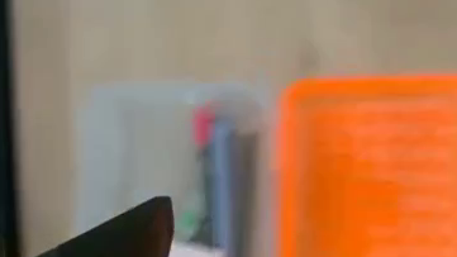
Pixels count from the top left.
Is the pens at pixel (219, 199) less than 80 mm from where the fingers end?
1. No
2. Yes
1.

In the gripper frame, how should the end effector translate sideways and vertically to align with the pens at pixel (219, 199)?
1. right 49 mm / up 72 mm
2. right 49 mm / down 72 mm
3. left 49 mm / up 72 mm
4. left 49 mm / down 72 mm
4.

